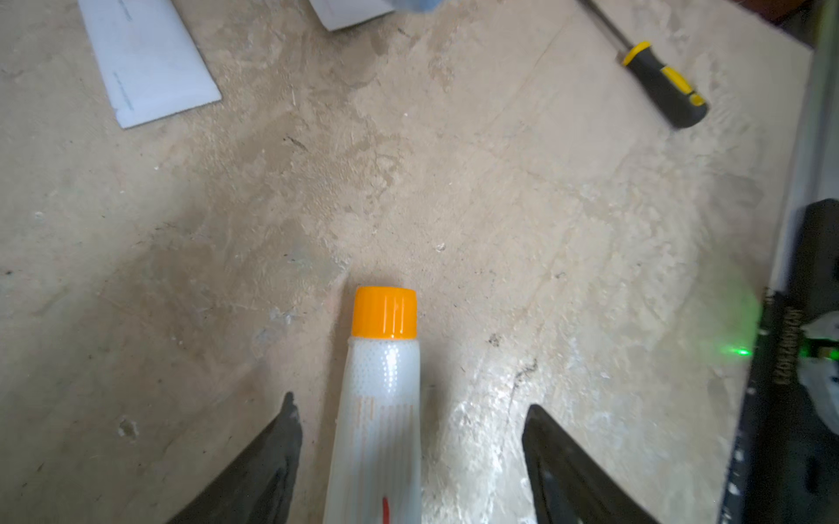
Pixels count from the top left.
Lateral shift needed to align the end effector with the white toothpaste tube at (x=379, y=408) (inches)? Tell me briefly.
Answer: It's 0.5 in left.
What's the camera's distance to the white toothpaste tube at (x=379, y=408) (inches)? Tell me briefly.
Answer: Roughly 4.3 in from the viewpoint.
